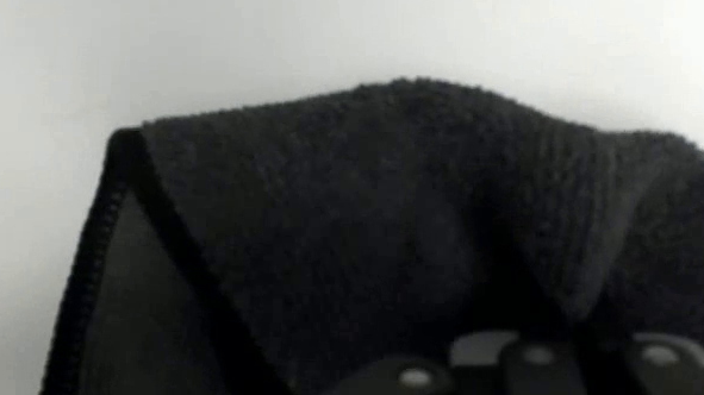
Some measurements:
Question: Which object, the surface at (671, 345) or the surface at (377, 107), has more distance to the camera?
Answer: The surface at (377, 107)

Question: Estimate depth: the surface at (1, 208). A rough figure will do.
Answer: 18 cm

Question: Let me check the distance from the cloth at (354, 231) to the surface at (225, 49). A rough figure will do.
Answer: 5 cm

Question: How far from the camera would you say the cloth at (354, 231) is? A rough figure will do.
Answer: 15 cm

